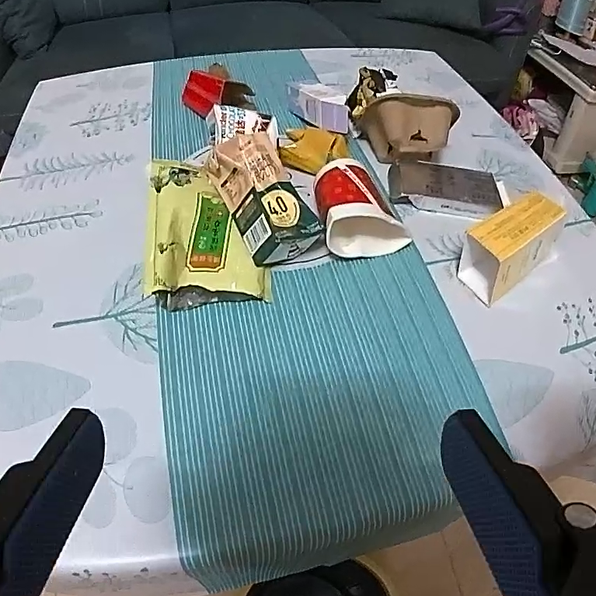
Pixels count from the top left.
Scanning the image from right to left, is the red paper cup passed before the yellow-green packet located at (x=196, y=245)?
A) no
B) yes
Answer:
B
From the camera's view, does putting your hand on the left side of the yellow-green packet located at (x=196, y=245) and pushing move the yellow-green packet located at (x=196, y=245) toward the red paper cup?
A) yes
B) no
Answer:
A
